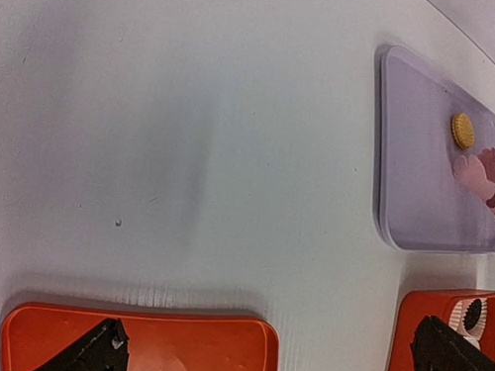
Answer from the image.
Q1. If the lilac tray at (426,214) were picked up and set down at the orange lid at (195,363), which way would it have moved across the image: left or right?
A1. left

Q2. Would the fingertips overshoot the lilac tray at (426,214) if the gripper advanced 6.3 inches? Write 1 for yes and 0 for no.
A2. 0

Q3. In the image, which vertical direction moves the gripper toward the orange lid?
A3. down

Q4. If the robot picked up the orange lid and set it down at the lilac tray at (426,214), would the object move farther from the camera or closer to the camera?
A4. farther

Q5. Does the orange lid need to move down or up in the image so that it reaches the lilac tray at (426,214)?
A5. up

